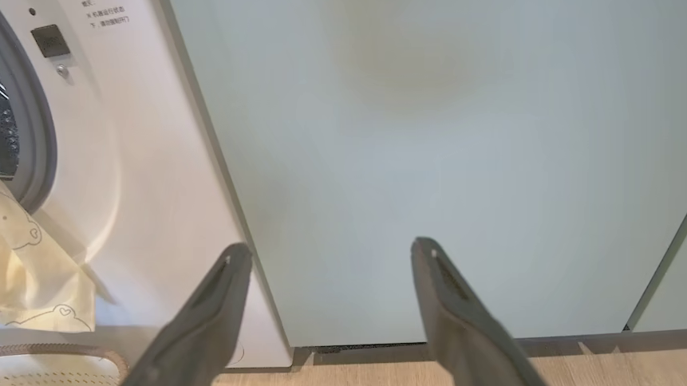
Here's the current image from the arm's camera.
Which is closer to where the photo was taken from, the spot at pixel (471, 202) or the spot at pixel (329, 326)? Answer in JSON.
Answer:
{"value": "spot at pixel (471, 202)"}
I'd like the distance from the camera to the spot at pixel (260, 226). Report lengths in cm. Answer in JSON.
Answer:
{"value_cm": 37.1}
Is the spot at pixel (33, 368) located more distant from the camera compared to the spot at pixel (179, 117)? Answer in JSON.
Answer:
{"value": true}
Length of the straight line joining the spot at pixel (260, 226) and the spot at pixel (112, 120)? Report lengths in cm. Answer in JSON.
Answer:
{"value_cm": 15.4}
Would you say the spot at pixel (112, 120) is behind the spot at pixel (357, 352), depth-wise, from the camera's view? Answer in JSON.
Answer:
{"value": false}
